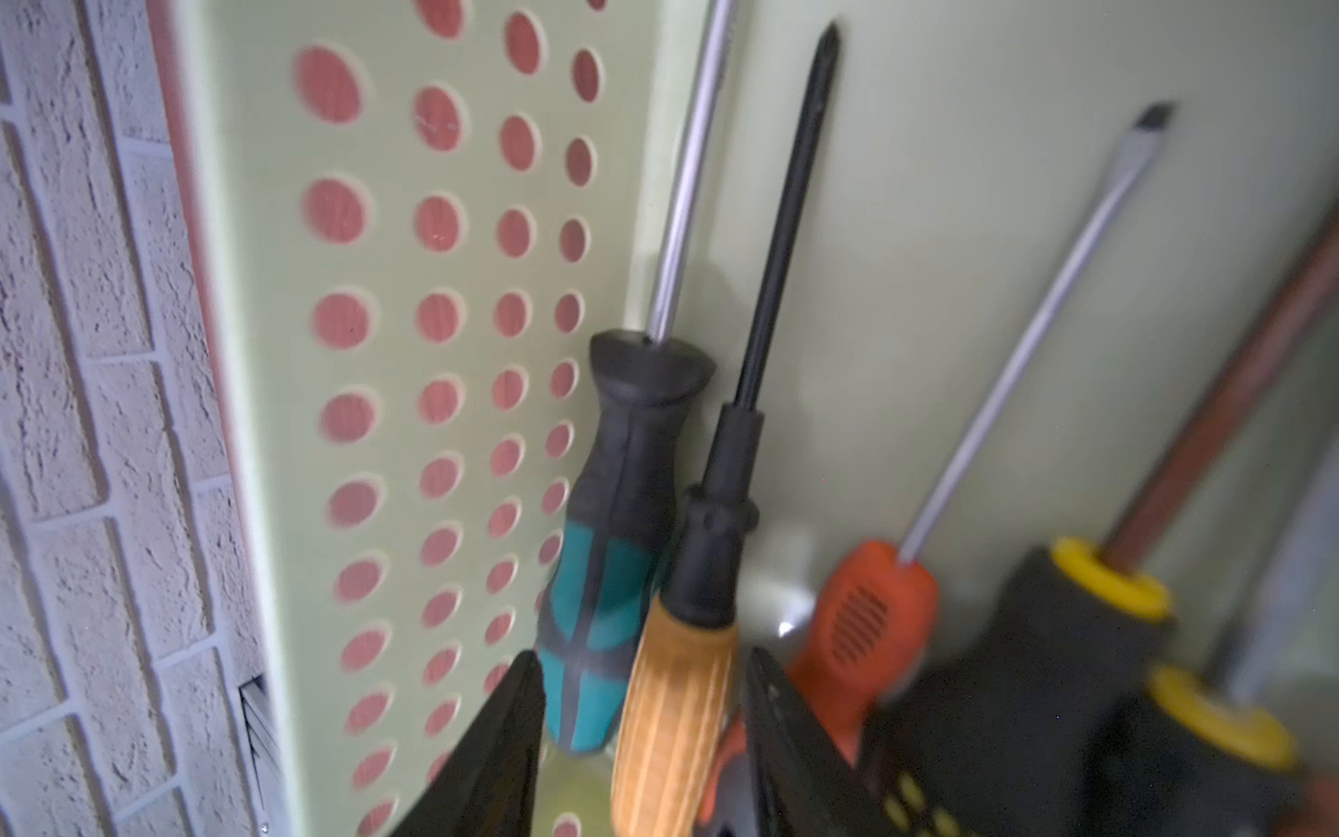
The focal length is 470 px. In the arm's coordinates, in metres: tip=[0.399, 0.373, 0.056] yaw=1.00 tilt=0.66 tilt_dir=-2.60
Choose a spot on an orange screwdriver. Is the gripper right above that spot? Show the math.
Orange screwdriver: pixel (876, 605)
Where the gripper would land: (658, 656)
Offset right in the image ≈ 0.038 m
Offset up in the image ≈ 0.015 m
Image right, in the arm's axes = (cos(yaw), sin(yaw)) = (cos(1.00), sin(1.00)) = (0.540, 0.841)
Image up, in the arm's axes = (-sin(yaw), cos(yaw)) = (-0.841, 0.540)
Move = offset right × image right + offset up × image up = 0.038 × (0.540, 0.841) + 0.015 × (-0.841, 0.540) = (0.008, 0.040) m
Goal = tip + move = (0.399, 0.373) + (0.008, 0.040) = (0.407, 0.413) m
Distance to move = √(0.008² + 0.040²) = 0.041 m
Lined up (within 0.02 m)? 0.041 ≥ 0.02, so no
